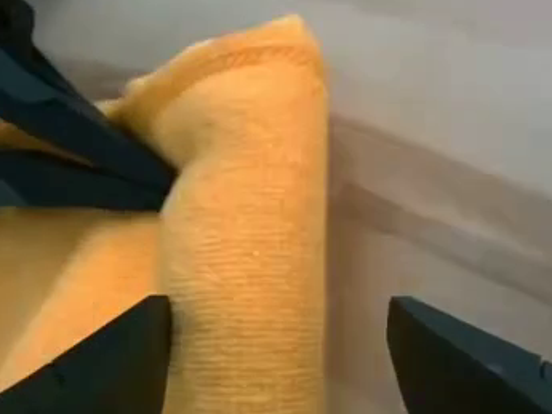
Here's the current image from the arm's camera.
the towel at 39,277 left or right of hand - left
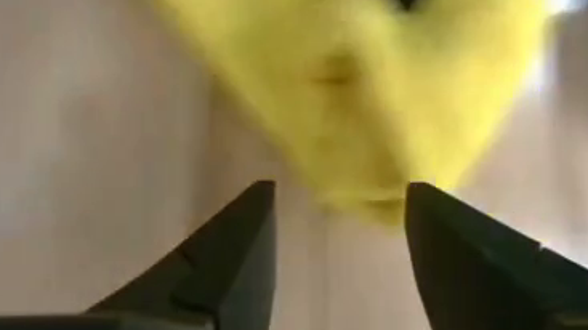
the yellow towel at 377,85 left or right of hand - right
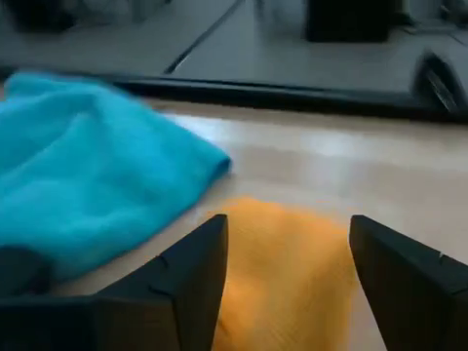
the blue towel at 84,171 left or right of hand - left
